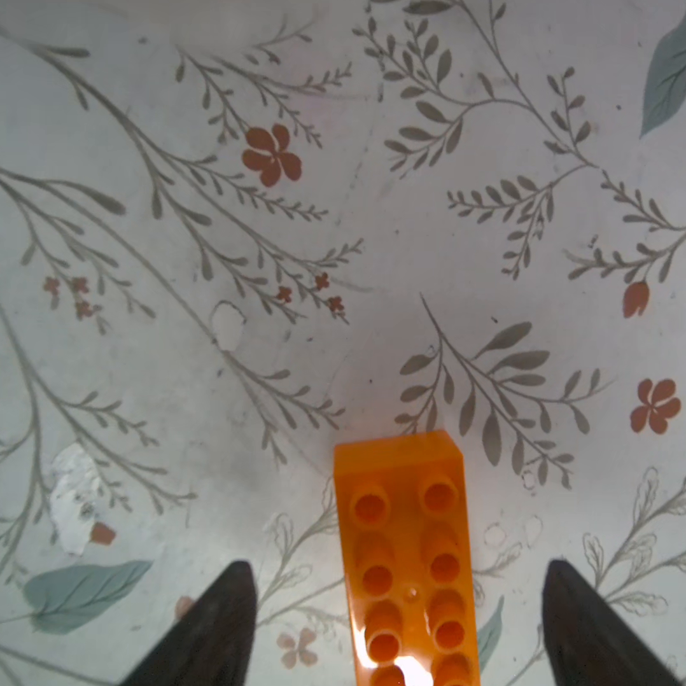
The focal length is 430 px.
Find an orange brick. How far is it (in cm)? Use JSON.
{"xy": [402, 501], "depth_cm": 10.0}
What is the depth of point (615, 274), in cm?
11.8
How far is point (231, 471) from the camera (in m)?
0.113
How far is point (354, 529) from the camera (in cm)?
10.0
